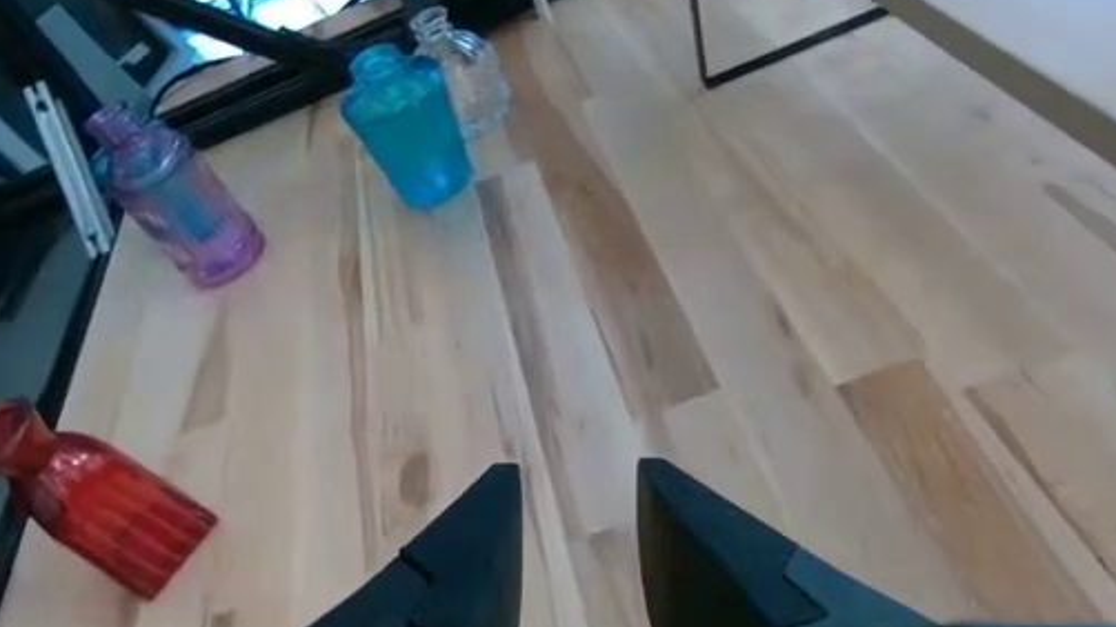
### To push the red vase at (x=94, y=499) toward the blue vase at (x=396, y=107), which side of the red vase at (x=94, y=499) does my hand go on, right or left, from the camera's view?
left

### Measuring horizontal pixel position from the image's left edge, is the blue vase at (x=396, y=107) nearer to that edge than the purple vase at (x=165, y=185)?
no

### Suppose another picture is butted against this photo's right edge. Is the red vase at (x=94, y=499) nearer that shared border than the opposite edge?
no

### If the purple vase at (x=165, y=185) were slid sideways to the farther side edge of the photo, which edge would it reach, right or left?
right

